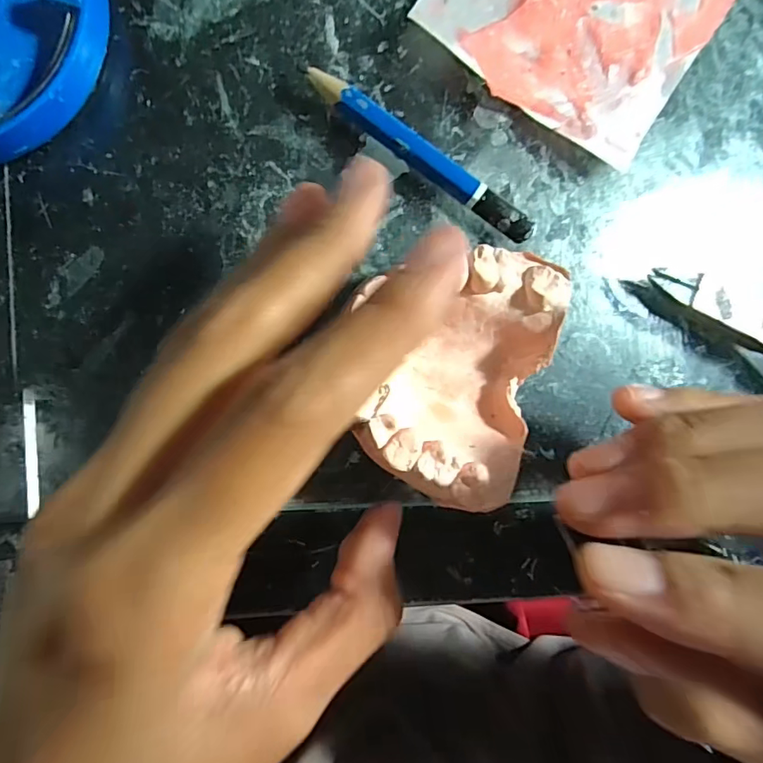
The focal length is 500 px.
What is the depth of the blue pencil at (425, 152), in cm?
13.8
